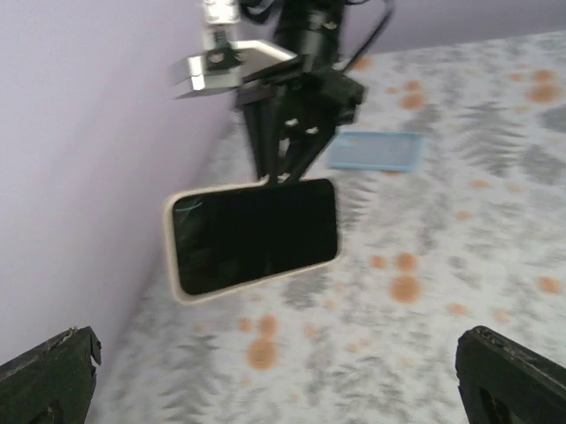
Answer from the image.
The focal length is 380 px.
The camera is separated from the cased phone seen at (254,235) by 28.1 centimetres.
For the surface at (117,33) versus the surface at (386,118), closer to the camera is the surface at (117,33).
A straight line from the surface at (386,118) to the surface at (117,33) would be 47.7 centimetres long.
Comparing the surface at (406,292) and the surface at (206,124), the more distant object is the surface at (206,124).
Between the surface at (386,388) and the surface at (240,160), the one lying at greater depth is the surface at (240,160).
